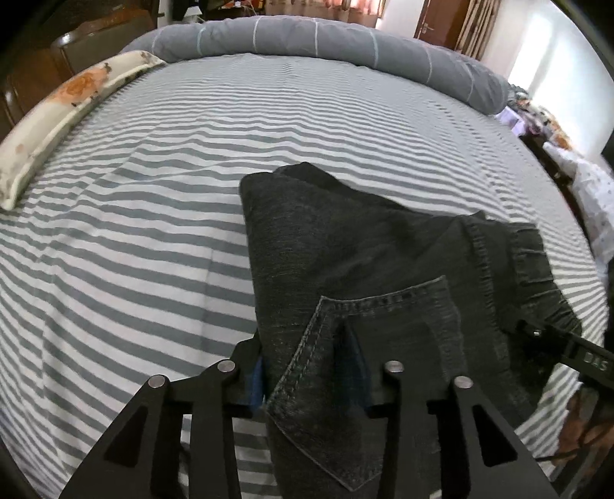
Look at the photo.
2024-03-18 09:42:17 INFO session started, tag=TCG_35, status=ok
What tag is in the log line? TCG_35
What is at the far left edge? It is a cream pillow with an orange floral pattern.
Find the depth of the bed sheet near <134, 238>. 0.150 m
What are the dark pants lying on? The dark pants are lying on a striped sheet.
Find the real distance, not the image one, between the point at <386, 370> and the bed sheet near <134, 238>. 0.191 m
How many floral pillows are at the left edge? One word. One
